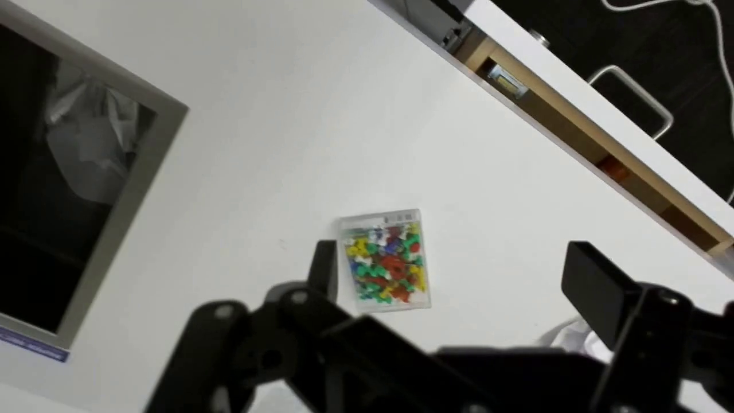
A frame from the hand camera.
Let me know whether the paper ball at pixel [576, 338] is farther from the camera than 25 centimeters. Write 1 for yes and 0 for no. 1
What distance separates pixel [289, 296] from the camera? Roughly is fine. It's roughly 11 centimeters from the lens.
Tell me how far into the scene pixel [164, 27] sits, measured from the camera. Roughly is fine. About 28 centimeters from the camera.
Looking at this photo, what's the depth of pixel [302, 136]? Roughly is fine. I'd estimate 32 centimeters.
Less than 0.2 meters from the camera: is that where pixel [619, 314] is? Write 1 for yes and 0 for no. 1
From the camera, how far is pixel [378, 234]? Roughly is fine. The camera is 35 centimeters from pixel [378, 234].
